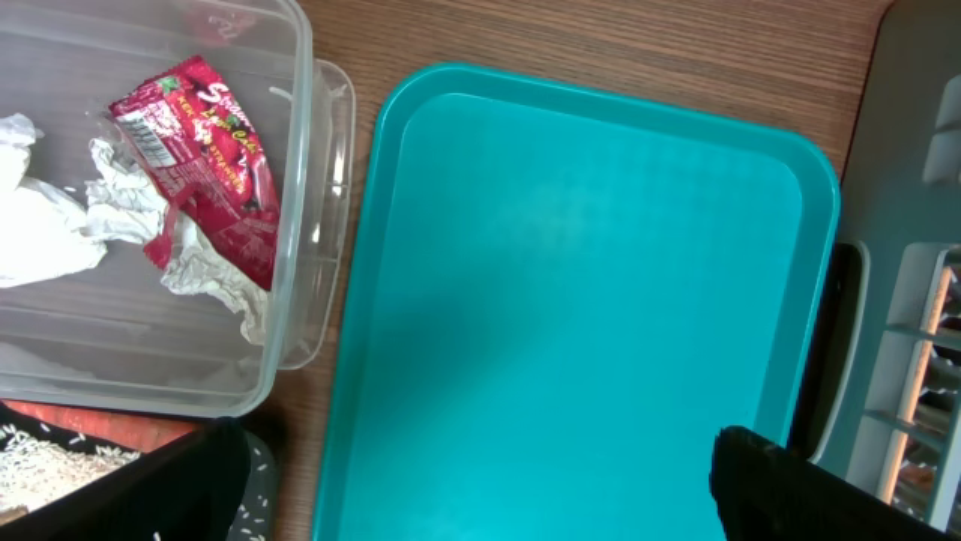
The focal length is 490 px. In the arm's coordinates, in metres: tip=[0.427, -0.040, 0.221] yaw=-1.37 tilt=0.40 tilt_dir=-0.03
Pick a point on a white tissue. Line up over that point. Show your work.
White tissue: pixel (48, 250)
Where the gripper would land: (448, 301)
Gap right in the picture ≈ -0.230 m
Gap up in the picture ≈ 0.033 m
Picture right, in the arm's axes = (cos(yaw), sin(yaw)) = (cos(-1.37), sin(-1.37)) = (0.199, -0.980)
Picture up, in the arm's axes = (-sin(yaw), cos(yaw)) = (0.980, 0.199)
Move = gap right · picture right + gap up · picture up = -0.230 · (0.199, -0.980) + 0.033 · (0.980, 0.199) = (-0.013, 0.232) m
Goal = tip + move = (0.427, -0.040) + (-0.013, 0.232) = (0.414, 0.192) m
Distance to move = √((-0.013)² + 0.232²) = 0.232 m
Lined up before the move (within 0.02 m)? 0.232 ≥ 0.02, so no
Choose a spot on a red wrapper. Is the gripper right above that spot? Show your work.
Red wrapper: pixel (182, 120)
Where the gripper would land: (448, 301)
Gap right in the picture ≈ -0.150 m
Gap up in the picture ≈ 0.106 m
Picture right, in the arm's axes = (cos(yaw), sin(yaw)) = (cos(-1.37), sin(-1.37)) = (0.199, -0.980)
Picture up, in the arm's axes = (-sin(yaw), cos(yaw)) = (0.980, 0.199)
Move = gap right · picture right + gap up · picture up = -0.150 · (0.199, -0.980) + 0.106 · (0.980, 0.199) = (0.074, 0.168) m
Goal = tip + move = (0.427, -0.040) + (0.074, 0.168) = (0.501, 0.128) m
Distance to move = √(0.074² + 0.168²) = 0.184 m
Lined up (within 0.02 m)? 0.184 ≥ 0.02, so no
